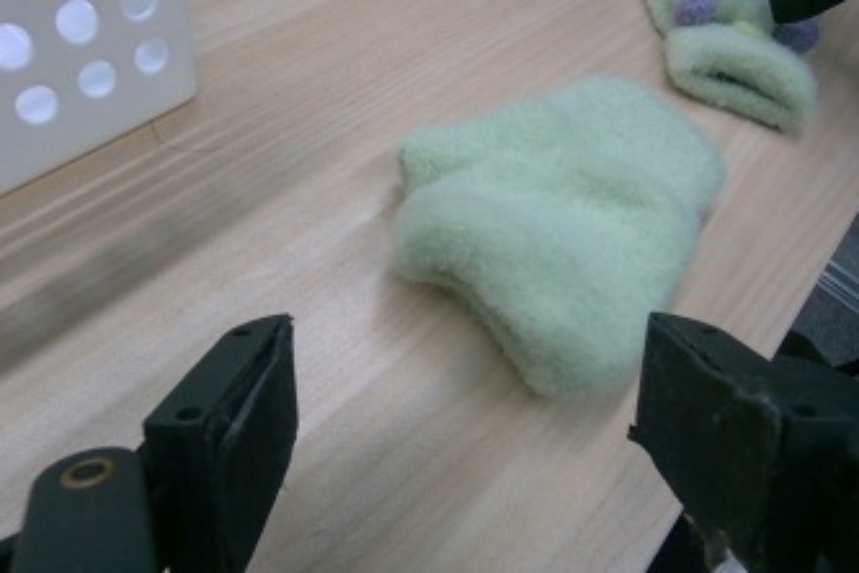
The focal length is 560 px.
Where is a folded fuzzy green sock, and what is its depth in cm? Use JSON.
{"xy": [563, 220], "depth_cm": 14.6}
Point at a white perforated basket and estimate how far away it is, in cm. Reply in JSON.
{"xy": [21, 117], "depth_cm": 12.6}
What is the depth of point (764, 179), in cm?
20.3
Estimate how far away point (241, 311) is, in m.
0.137
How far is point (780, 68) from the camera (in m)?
0.207
